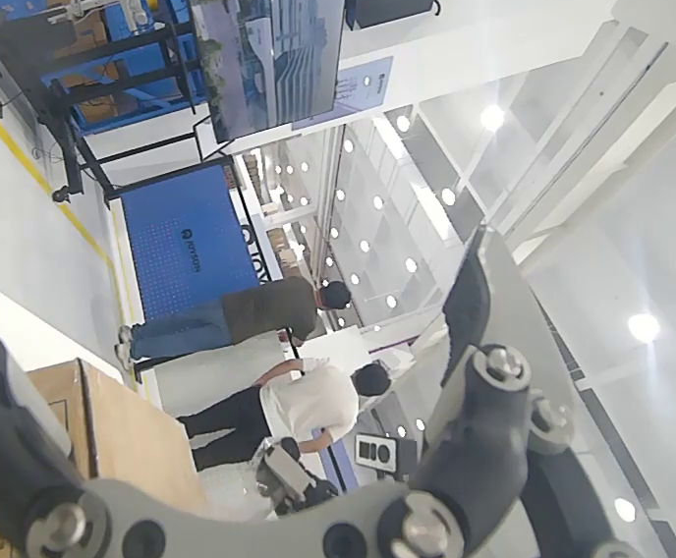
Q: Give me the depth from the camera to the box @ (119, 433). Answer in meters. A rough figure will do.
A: Looks like 0.29 meters.
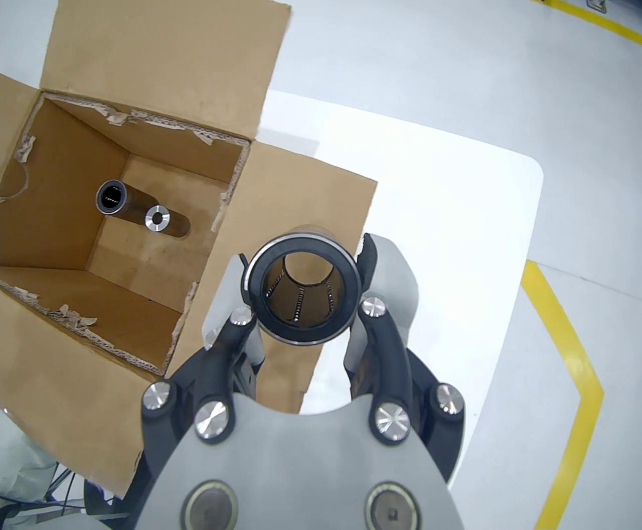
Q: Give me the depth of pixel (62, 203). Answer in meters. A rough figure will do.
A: Looks like 0.33 meters.
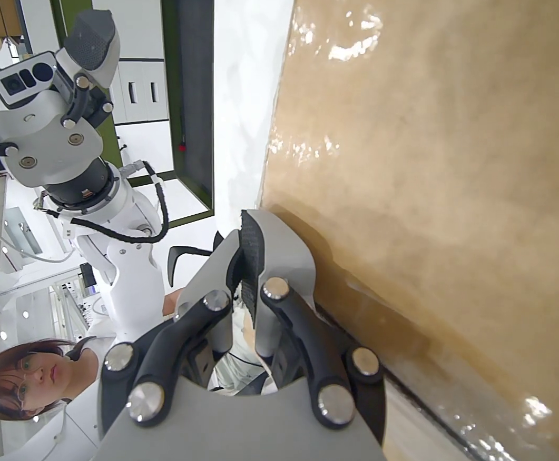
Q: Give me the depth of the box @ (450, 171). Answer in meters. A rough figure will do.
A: Looks like 0.05 meters.
